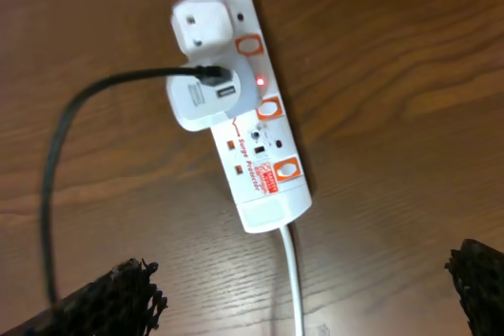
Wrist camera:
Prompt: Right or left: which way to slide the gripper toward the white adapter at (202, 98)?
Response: Left.

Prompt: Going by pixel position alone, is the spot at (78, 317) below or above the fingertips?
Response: Below.

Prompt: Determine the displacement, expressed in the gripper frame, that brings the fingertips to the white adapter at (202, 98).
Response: Left: 6.5 centimeters / up: 2.0 centimeters / forward: 15.4 centimeters.

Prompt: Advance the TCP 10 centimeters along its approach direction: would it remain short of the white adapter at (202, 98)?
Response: Yes.

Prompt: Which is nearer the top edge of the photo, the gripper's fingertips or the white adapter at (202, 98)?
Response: The white adapter at (202, 98).

